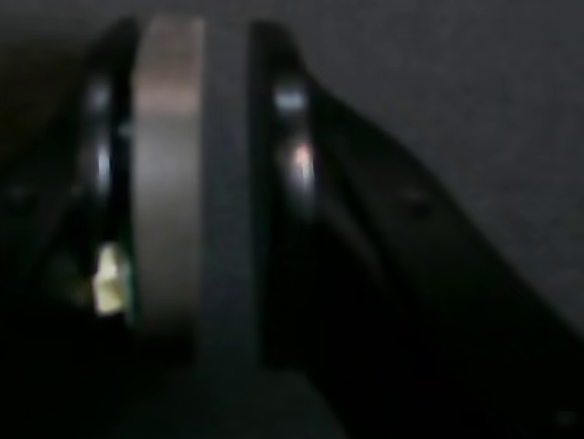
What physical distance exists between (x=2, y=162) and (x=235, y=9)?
0.055 meters

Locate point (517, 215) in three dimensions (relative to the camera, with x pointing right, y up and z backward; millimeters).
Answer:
(49, 2, -182)

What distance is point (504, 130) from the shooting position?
0.176 meters

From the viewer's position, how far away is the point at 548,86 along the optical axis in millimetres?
176

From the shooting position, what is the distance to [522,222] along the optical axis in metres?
0.183

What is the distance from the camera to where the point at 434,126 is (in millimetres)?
172

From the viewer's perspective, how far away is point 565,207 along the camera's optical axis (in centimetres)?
18.5

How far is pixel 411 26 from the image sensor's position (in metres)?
0.164

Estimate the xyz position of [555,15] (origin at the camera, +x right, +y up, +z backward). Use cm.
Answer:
(5.5, 4.4, -17.2)

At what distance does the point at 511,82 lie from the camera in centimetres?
17.3

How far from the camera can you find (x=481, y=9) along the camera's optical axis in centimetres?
16.7

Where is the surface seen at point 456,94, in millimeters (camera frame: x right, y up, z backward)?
(34, 27, -171)

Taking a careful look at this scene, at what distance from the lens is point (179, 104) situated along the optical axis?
0.303 feet
